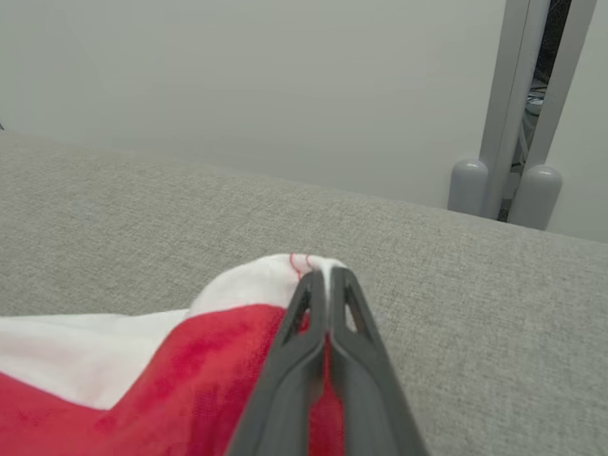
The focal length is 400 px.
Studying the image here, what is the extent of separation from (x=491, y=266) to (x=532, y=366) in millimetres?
50

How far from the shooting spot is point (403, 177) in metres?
0.491

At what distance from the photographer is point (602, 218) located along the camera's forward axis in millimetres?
409

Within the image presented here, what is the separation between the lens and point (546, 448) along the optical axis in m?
0.099

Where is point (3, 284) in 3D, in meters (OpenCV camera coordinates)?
(-0.135, 0.025, 0.182)

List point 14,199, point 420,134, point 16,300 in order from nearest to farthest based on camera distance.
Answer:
point 16,300
point 14,199
point 420,134

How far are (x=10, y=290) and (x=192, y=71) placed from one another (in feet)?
1.447

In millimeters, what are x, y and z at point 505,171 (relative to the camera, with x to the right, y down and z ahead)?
(215, -61, 425)

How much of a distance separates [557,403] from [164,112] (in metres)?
0.637

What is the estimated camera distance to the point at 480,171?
436mm

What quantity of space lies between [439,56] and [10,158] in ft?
1.244

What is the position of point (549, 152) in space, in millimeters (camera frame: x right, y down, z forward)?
(247, -76, 397)

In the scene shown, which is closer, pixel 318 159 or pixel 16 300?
pixel 16 300

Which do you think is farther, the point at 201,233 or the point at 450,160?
the point at 450,160

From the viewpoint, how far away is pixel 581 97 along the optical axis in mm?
356

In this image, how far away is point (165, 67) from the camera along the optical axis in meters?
0.571

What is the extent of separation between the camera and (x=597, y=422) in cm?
10.3

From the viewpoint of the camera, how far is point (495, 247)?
0.561 feet

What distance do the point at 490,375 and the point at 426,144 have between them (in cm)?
36.8

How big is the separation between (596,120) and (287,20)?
1.058 ft

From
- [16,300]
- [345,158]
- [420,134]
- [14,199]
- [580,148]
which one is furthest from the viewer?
[345,158]

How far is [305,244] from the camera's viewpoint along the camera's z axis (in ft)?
0.600
